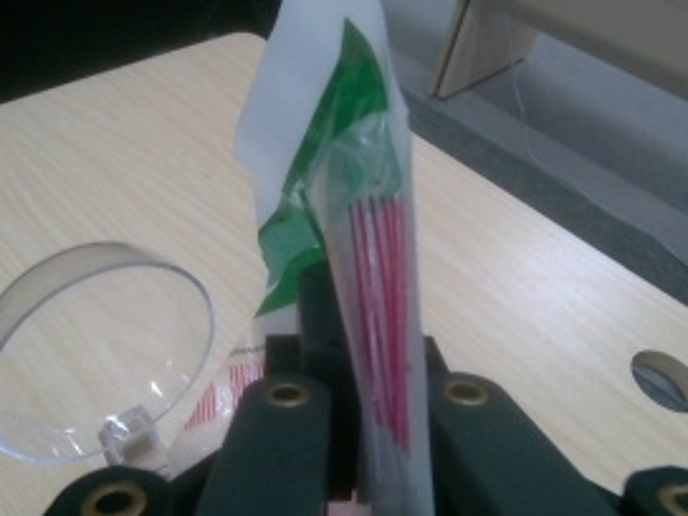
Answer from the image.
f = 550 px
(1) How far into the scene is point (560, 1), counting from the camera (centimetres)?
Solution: 146.0 cm, roughly.
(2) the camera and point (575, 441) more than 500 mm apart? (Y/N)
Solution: N.
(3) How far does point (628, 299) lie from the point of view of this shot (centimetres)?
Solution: It's 44.5 cm away.
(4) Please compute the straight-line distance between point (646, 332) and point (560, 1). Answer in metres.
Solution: Around 1.295 m.
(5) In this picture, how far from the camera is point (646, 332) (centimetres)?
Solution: Somewhere near 42.5 cm.
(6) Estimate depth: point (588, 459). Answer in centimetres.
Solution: Depth: 34.5 cm.
